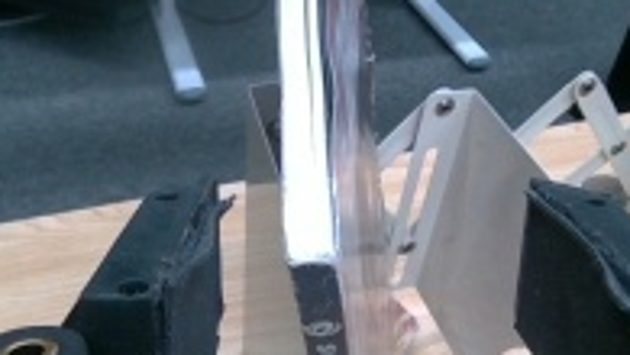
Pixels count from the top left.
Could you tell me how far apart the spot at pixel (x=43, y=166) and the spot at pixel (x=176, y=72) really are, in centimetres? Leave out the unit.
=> 39.0
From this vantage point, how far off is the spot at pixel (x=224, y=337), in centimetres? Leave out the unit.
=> 38.7
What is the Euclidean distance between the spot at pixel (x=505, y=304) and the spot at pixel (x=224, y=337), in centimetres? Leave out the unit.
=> 15.8
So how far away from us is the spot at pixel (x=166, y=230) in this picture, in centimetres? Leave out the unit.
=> 8.5
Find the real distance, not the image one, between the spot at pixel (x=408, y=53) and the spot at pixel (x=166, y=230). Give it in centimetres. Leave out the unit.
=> 186.5
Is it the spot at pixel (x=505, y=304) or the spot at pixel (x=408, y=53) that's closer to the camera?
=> spot at pixel (x=505, y=304)
